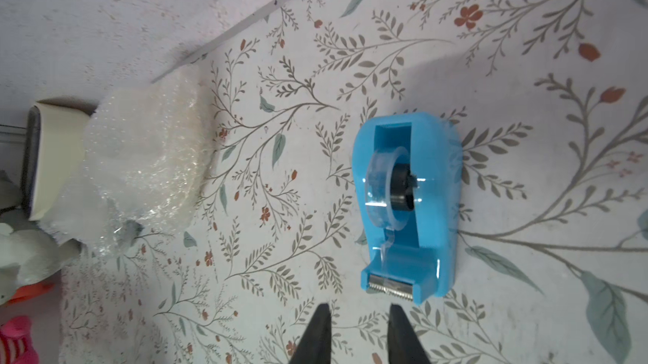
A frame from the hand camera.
**Question:** Guess how far the bubble wrap is from the lens.
**Answer:** around 26.1 cm

**Question:** how wide would u say the bubble wrap is
**Answer:** around 13.1 cm

**Question:** Where along the depth axis is the blue tape dispenser, counting from the camera?
**Answer:** around 13.8 cm

